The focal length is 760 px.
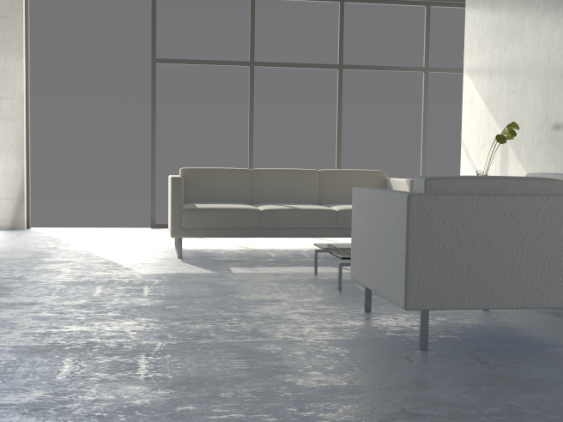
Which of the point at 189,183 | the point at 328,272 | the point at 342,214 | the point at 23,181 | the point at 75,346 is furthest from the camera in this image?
the point at 23,181

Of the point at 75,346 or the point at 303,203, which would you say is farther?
the point at 303,203

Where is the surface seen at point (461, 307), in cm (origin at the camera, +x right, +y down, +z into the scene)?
(68, 36, 289)

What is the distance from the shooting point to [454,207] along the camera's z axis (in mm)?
2858

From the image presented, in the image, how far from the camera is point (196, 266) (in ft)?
16.8

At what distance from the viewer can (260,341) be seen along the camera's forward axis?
9.78 feet

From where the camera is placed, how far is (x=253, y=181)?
615 centimetres

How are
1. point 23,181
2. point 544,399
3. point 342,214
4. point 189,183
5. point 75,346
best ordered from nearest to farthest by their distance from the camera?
point 544,399, point 75,346, point 342,214, point 189,183, point 23,181

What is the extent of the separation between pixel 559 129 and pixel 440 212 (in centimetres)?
319

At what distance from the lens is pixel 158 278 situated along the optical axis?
4.56m

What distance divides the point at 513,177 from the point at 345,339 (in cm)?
91

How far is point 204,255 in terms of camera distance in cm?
573

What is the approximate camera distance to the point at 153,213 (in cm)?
796

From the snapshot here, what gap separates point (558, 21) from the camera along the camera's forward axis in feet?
18.6

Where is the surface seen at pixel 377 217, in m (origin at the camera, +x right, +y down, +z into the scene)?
(0.40, 0.03, 3.20)

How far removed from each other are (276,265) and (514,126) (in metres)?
2.20

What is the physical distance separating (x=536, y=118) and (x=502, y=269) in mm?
3396

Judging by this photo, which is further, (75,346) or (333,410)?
(75,346)

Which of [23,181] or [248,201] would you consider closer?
[248,201]

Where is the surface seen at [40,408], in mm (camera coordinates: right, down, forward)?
(-678, 557, 2125)

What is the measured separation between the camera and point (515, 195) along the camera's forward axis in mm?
2903

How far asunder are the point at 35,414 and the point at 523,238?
6.09 ft

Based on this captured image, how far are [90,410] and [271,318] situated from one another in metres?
1.40
